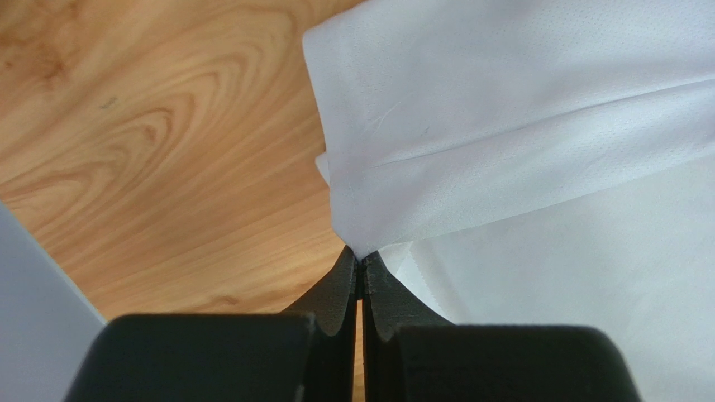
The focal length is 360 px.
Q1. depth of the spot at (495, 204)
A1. Approximately 17.3 centimetres.

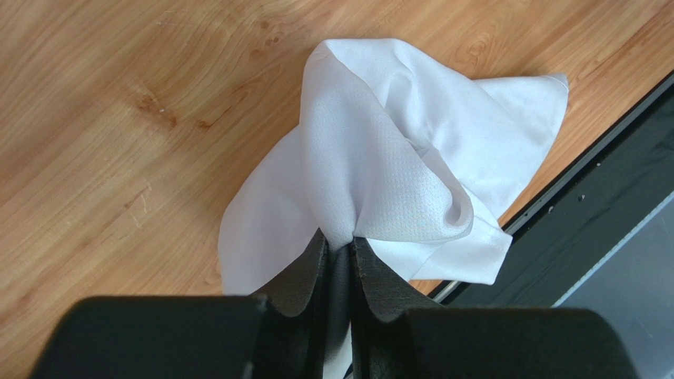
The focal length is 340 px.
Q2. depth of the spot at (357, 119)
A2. Approximately 14.0 centimetres.

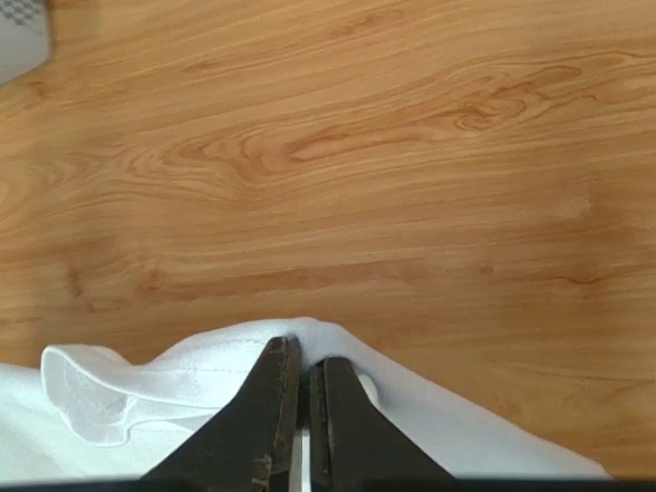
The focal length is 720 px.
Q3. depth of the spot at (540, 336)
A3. Approximately 44.7 centimetres.

